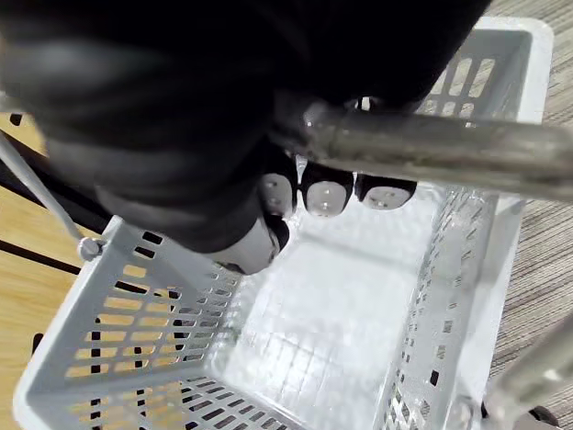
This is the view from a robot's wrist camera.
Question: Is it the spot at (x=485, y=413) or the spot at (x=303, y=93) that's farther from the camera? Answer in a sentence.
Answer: The farther one is the spot at (x=485, y=413).

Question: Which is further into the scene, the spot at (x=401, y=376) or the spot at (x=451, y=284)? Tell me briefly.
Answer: Probably the spot at (x=401, y=376).

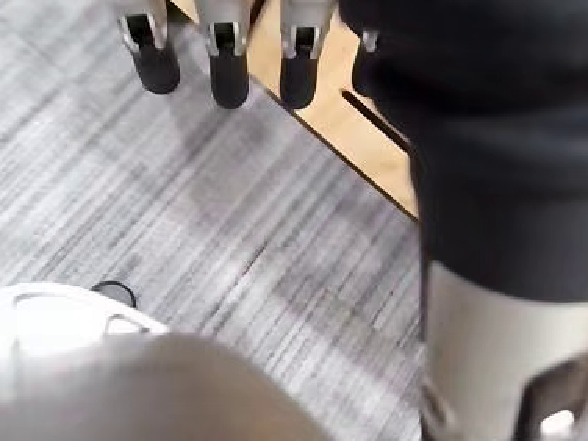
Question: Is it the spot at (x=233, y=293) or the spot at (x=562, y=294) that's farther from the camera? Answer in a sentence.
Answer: The farther one is the spot at (x=233, y=293).

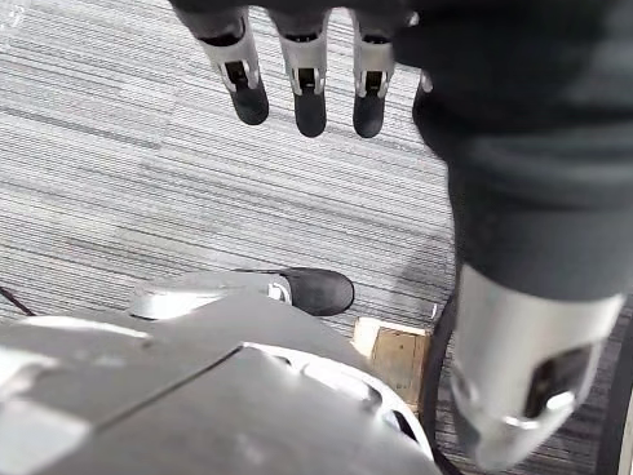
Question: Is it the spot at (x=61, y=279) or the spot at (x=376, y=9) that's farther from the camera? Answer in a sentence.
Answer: The farther one is the spot at (x=61, y=279).

